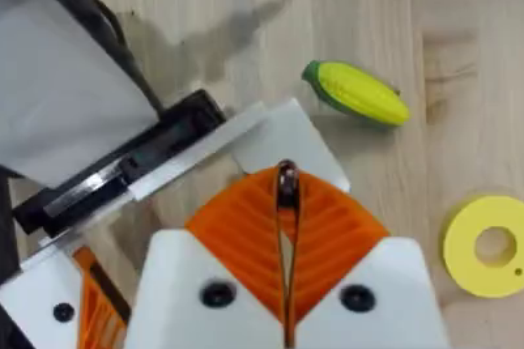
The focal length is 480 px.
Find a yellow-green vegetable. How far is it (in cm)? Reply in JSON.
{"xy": [357, 92], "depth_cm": 37.2}
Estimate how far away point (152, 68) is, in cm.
39.8
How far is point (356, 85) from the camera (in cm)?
37.2
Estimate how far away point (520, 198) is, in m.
0.417
